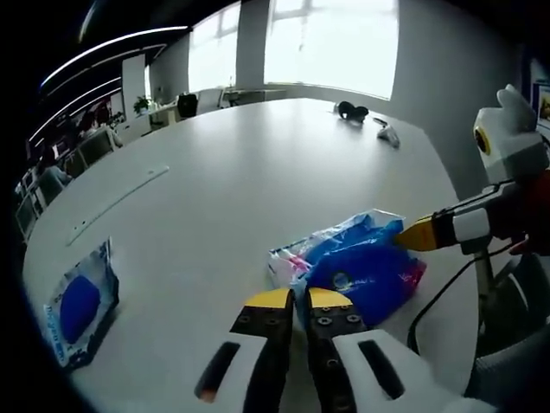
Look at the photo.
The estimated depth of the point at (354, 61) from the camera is 143 centimeters.
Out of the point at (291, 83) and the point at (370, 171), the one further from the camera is the point at (291, 83).
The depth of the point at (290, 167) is 33 centimeters.
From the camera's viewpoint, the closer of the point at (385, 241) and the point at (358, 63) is the point at (385, 241).
